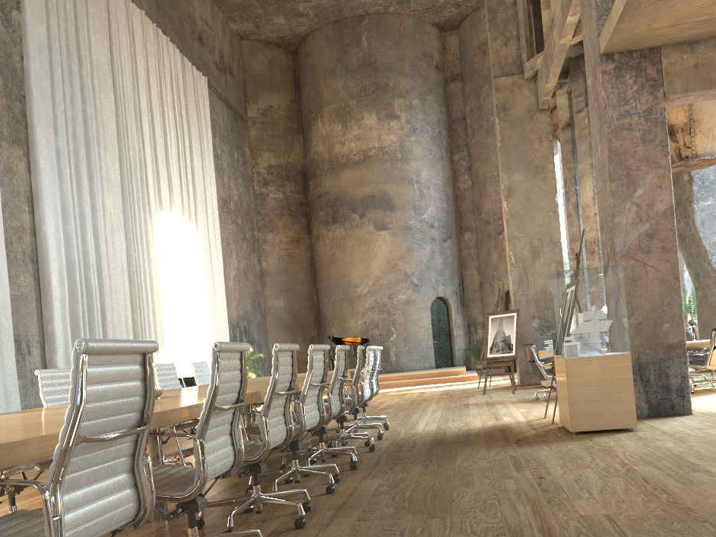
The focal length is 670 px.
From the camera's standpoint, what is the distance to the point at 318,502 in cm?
413

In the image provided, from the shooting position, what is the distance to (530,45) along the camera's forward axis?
579 inches

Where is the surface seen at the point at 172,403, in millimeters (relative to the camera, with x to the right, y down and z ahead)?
(-909, 661, 3224)

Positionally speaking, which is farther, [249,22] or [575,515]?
[249,22]

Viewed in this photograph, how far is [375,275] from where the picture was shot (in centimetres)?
2112

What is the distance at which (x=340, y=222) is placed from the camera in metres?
21.8

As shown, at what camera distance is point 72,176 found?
1135 centimetres

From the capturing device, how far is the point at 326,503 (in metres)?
4.07

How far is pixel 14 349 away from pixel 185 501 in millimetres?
8061

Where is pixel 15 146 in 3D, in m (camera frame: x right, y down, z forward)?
(-5.09, -1.78, 10.30)

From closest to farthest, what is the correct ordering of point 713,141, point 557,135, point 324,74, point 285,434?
point 285,434, point 713,141, point 557,135, point 324,74

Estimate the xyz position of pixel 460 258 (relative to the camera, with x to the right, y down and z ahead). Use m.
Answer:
(3.41, -0.31, 22.54)

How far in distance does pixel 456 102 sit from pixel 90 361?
22.6m

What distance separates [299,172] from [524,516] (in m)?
20.8

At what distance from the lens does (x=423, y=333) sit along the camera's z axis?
20909mm

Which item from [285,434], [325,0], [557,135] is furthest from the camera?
[325,0]

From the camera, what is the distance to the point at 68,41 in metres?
11.9

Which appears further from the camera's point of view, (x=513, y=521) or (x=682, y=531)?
(x=513, y=521)

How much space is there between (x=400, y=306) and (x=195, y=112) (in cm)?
816

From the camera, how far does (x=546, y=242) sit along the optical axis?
46.1ft

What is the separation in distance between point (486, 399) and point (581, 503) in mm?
7887

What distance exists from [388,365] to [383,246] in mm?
3736

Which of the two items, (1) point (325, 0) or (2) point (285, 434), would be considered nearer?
(2) point (285, 434)
